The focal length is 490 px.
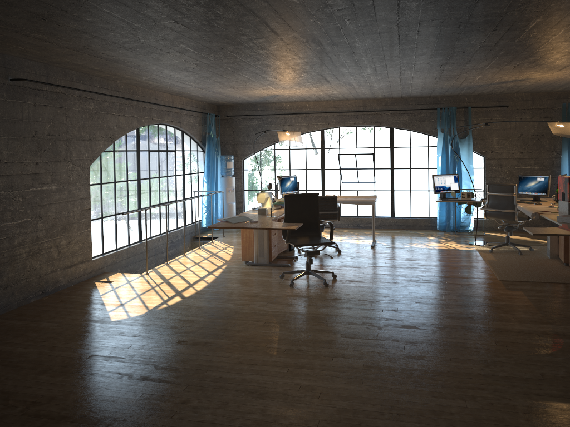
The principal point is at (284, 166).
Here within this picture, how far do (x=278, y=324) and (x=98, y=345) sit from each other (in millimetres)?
1485

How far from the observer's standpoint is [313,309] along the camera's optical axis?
4721 millimetres

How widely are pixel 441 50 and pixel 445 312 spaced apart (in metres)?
2.56

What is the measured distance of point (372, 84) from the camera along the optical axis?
736 centimetres

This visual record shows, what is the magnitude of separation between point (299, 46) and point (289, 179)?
3.79 meters

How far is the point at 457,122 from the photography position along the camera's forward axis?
9154mm

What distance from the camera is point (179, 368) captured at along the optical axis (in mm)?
3471

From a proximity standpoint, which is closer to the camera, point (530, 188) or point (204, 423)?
point (204, 423)

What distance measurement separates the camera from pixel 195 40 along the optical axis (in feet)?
14.3

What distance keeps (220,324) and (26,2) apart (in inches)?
116

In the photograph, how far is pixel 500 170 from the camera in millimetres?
9006

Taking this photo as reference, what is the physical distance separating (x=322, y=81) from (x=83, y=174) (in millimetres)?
3406

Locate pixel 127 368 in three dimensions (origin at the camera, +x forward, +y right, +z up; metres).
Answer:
(3.48, -1.11, -1.44)

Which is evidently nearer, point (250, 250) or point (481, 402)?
point (481, 402)

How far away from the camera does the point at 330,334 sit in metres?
4.07

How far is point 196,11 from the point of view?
3.45 metres

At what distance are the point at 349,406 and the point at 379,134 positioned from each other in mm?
20224

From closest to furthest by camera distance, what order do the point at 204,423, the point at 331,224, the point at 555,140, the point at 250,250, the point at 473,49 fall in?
the point at 204,423, the point at 473,49, the point at 331,224, the point at 250,250, the point at 555,140

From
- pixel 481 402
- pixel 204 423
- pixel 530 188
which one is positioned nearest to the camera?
pixel 204 423

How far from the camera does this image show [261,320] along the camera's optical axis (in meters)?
4.43

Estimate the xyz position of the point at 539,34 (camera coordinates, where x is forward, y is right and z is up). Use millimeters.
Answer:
(4325, 2237, 1155)

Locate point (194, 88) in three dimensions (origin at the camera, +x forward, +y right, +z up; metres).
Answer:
(7.54, -1.39, 1.19)

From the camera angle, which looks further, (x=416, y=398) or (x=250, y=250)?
(x=250, y=250)
